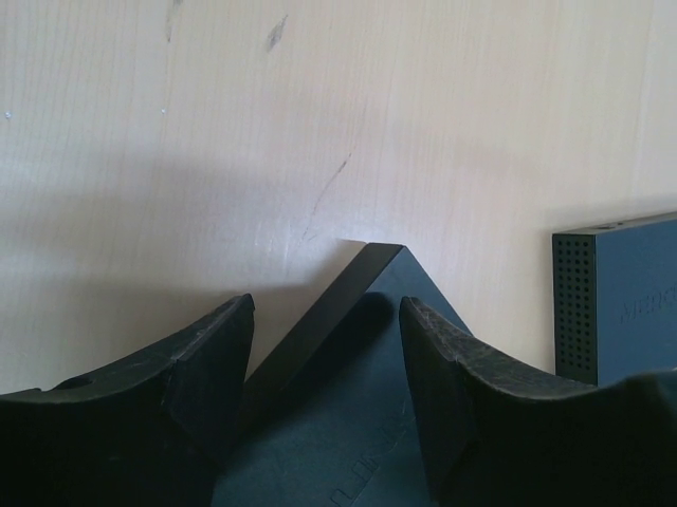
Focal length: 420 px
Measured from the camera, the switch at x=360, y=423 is fifteen centimetres away.
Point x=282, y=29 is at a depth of fifteen centimetres.
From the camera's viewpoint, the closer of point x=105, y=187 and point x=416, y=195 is point x=105, y=187.
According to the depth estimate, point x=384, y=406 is fifteen centimetres from the camera.
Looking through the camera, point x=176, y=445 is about eight centimetres away.
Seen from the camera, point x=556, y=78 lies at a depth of twenty-three centimetres.
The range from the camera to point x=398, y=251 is fifteen centimetres.
